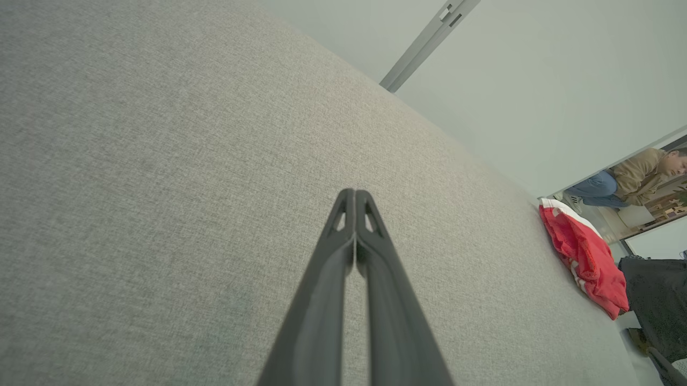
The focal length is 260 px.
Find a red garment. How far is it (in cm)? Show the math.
Location: (585, 258)
Endpoints: (550, 199), (622, 312)
Apparent span = √((622 - 550)² + (312 - 199)²) = 134 px
Actual span ≈ 23.6 cm
Distance = focal length · actual span / apparent span = 260 · 23.6 / 134 = 45.8 cm
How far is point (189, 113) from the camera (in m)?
0.192
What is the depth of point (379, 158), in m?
0.289
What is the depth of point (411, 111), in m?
0.431
